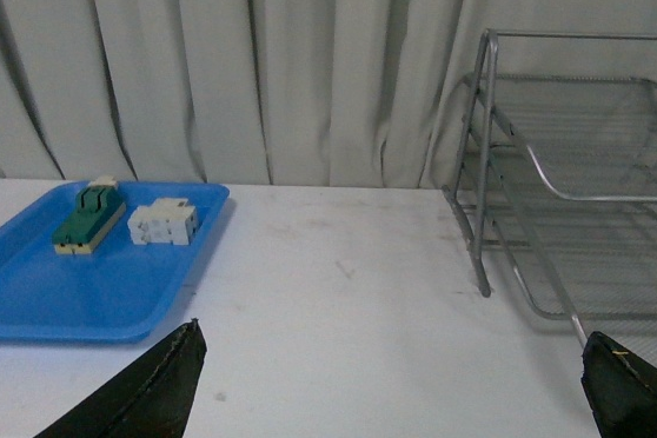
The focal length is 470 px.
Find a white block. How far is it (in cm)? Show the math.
Pixel: (161, 223)
Edges: (127, 221), (198, 221)
Apparent span = 198 − 127 = 71 px
Physical span ≈ 8.9 cm
Depth = focal length × physical span / apparent span = 470 × 8.9 / 71 = 58.9 cm
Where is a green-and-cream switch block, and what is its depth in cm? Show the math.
Pixel: (88, 219)
Edges: (63, 254), (114, 185)
Apparent span = √((114 − 63)² + (254 − 185)²) = 86 px
Physical span ≈ 12.0 cm
Depth = focal length × physical span / apparent span = 470 × 12.0 / 86 = 65.6 cm
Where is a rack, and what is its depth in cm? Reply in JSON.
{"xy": [482, 163], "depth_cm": 54.5}
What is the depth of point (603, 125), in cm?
68.3
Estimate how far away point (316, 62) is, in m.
0.66
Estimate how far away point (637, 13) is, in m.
0.61
